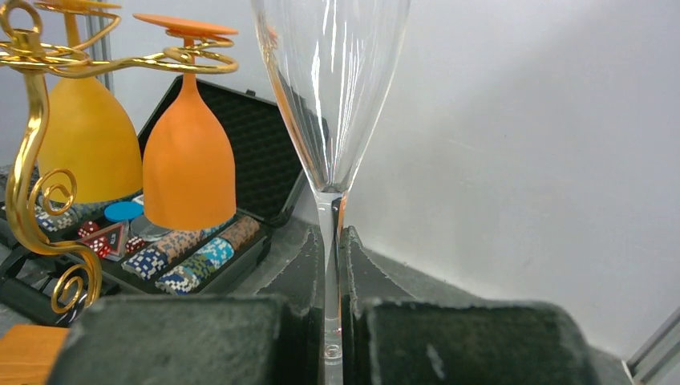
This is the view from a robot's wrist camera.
### distance camera the point at (346, 113)
Use mm. Roughly is fine. Format: JSON
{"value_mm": 121}

### Compare the depth of the point at (149, 149) and the bowl located at (333, 88); which is closer to the camera? Format: JSON
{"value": "bowl located at (333, 88)"}

### Tell me if the point at (605, 370) is beyond 900 mm from the camera. Format: JSON
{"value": false}

### What's the as-the-crow-flies distance from the point at (340, 237) to the point at (644, 289)? Use mm. Roughly is fine. Format: JSON
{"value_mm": 619}

### Quick one: depth of the point at (163, 335)? Use mm. Roughly is fine. Format: JSON
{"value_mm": 32}

### What depth does the camera see the point at (644, 289) at? Use mm. Roughly is fine. Format: JSON
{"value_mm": 518}

### Tell me how far it is between the point at (149, 149) and the bowl located at (333, 88). Use mm. Roughly is fine. Format: JSON
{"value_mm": 228}

### I'd like to know which is nearer the camera: the point at (340, 237) or the point at (103, 295). Format: JSON
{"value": "point at (340, 237)"}

